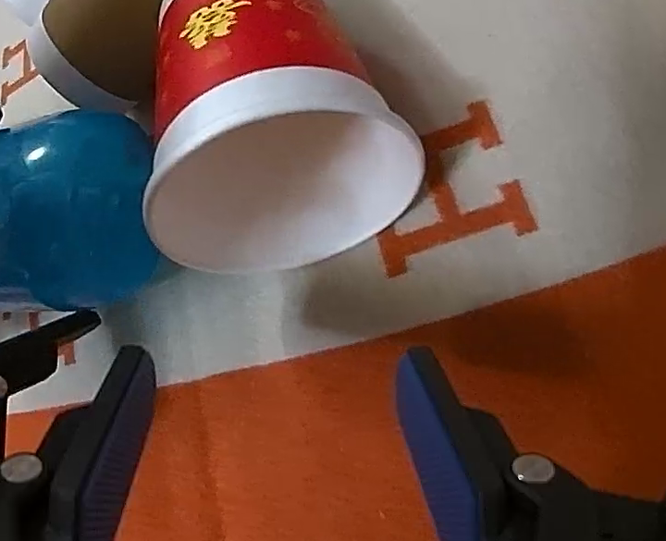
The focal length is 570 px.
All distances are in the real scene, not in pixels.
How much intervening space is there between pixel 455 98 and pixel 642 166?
60mm

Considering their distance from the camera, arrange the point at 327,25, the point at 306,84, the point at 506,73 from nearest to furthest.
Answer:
1. the point at 306,84
2. the point at 327,25
3. the point at 506,73

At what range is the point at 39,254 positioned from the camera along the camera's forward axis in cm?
15.7

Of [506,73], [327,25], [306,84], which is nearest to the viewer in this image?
[306,84]

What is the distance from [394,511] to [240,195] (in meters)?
0.097

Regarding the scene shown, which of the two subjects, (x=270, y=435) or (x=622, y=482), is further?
(x=270, y=435)

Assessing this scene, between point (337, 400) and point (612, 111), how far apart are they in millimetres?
115

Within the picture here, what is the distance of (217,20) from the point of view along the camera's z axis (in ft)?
0.418

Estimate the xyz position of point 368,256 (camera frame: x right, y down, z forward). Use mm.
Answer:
(10, -4, 166)

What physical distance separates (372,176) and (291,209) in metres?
0.024

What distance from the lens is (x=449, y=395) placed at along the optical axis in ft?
0.340

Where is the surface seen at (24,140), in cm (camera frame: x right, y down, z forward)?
(-9.8, -4.0, 15.7)

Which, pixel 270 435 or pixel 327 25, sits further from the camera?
pixel 270 435

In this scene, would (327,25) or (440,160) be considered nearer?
(327,25)

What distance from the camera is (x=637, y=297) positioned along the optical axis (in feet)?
0.444

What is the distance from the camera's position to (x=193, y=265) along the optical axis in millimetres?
152

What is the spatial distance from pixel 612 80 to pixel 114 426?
156 mm

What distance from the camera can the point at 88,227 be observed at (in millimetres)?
157

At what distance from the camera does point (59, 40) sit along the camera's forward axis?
0.166 m

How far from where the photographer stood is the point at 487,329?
5.88 inches

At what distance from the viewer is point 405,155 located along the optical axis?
0.442 ft

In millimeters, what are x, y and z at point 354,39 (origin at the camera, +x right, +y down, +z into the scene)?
(8, -78, 181)
